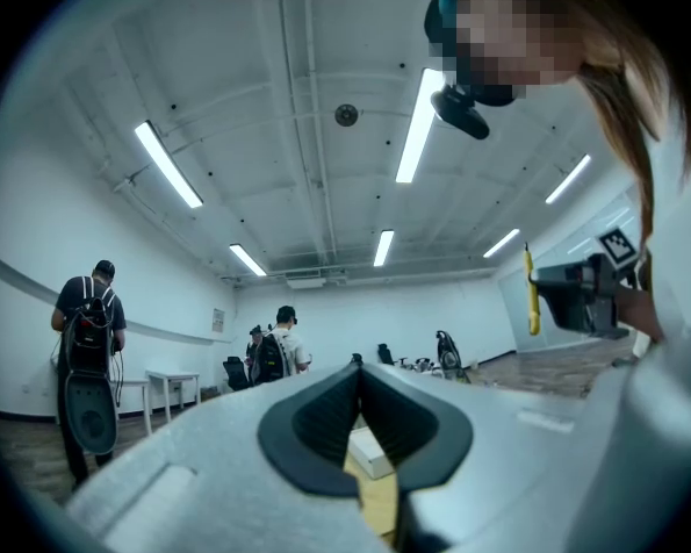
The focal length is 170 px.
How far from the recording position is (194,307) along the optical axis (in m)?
2.881

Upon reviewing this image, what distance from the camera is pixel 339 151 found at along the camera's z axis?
2.040 m

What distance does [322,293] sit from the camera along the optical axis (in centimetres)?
439.5

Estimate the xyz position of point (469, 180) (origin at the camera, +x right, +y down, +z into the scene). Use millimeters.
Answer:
(2190, -1718, 2477)

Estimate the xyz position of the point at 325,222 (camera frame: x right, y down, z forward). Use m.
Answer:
(-0.382, -1.044, 3.287)

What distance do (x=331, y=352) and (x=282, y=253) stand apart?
254.4 cm

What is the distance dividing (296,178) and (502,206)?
4.323 meters

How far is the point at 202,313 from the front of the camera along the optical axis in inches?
121.47

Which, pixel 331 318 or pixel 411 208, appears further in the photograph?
pixel 331 318

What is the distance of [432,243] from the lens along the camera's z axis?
4.388m

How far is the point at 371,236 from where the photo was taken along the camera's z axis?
389.2 cm

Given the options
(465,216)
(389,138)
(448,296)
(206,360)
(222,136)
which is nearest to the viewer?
(222,136)

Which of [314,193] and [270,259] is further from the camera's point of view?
[270,259]

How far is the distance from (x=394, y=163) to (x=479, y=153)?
145.5cm

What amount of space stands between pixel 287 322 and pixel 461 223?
4339 millimetres

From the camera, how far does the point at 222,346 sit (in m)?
3.548

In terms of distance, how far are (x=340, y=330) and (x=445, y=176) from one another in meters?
3.819

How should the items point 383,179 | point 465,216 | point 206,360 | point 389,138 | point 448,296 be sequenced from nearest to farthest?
1. point 389,138
2. point 383,179
3. point 206,360
4. point 465,216
5. point 448,296

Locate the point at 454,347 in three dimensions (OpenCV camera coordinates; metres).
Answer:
(1.128, 0.743, 1.555)

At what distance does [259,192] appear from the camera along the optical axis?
2331 mm

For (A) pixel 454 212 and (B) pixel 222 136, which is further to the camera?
(A) pixel 454 212

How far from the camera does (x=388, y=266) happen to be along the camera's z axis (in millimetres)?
4440

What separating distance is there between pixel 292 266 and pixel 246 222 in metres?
1.647
